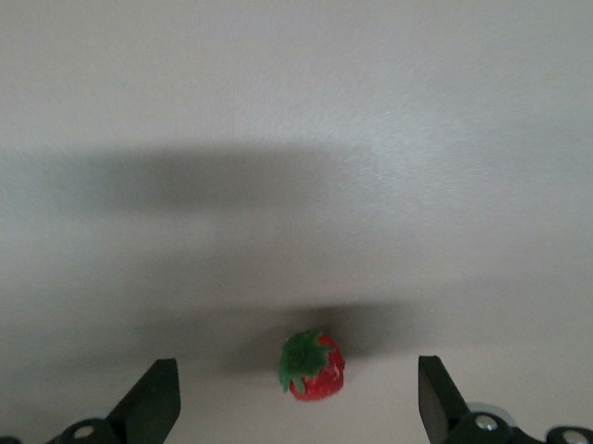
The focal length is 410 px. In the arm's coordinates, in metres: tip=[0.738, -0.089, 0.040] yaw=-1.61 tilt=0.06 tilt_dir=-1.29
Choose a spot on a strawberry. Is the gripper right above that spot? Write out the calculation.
Strawberry: pixel (313, 361)
Where the gripper would land: (298, 324)
Error right in the image ≈ 0.006 m
Error up in the image ≈ -0.011 m
Image right, in the arm's axes = (cos(yaw), sin(yaw)) = (cos(-1.61), sin(-1.61)) = (-0.039, -0.999)
Image up, in the arm's axes = (-sin(yaw), cos(yaw)) = (0.999, -0.039)
Move = error right × image right + error up × image up = 0.006 × (-0.039, -0.999) + (-0.011) × (0.999, -0.039) = (-0.011, -0.006) m
New position = tip + move = (0.738, -0.089) + (-0.011, -0.006) = (0.727, -0.095) m
Distance to move = √((-0.011)² + (-0.006)²) = 0.013 m
Lined up (within 0.02 m)? 0.013 < 0.02, so yes
